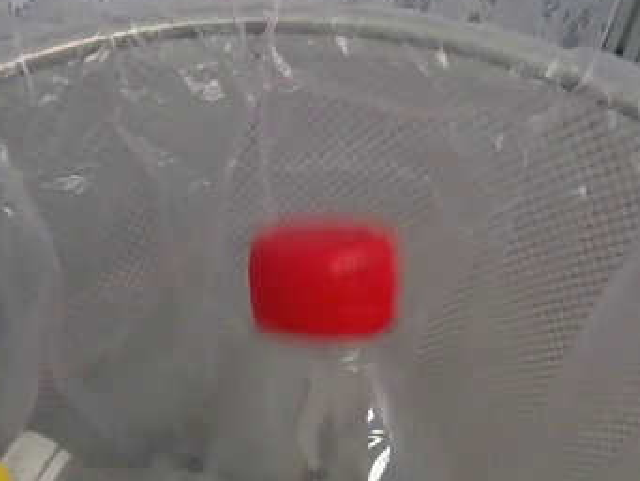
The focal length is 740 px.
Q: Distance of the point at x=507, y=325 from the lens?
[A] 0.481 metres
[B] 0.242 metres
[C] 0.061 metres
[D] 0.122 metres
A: B
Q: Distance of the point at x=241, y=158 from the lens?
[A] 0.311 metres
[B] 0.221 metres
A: B
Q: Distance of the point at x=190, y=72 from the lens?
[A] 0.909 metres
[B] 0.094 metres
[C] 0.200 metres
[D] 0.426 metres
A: C
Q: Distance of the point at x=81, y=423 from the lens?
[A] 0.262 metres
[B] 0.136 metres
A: A
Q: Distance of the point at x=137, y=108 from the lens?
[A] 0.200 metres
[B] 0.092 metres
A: A
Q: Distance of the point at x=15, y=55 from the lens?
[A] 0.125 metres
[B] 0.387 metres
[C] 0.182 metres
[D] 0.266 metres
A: C
